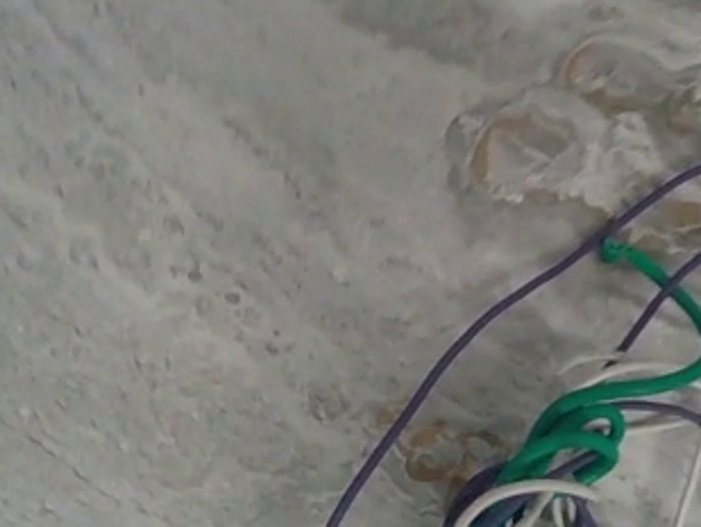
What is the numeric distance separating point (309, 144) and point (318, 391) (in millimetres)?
48

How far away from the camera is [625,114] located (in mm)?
179

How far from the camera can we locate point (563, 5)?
7.00 inches

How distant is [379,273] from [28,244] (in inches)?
2.56

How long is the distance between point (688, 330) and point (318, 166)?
8.4 cm

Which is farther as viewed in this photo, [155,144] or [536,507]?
[155,144]

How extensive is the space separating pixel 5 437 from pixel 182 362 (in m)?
0.03

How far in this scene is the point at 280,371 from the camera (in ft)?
0.57

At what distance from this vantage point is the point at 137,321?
0.564ft

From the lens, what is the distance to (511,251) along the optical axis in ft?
0.58

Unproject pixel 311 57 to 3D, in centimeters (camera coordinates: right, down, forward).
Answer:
(-0.7, -3.9, 17.4)

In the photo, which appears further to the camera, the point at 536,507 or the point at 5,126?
the point at 5,126

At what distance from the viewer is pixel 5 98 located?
169mm

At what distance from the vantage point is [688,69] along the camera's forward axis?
18.0cm

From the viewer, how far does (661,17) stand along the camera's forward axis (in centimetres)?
17.9

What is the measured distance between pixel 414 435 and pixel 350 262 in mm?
37

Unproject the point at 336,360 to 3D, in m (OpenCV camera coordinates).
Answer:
(-0.002, 0.019, 0.175)

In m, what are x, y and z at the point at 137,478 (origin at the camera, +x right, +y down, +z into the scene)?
(-0.040, 0.041, 0.173)

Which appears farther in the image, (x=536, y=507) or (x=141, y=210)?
(x=141, y=210)

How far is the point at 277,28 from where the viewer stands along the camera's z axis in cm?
17.3
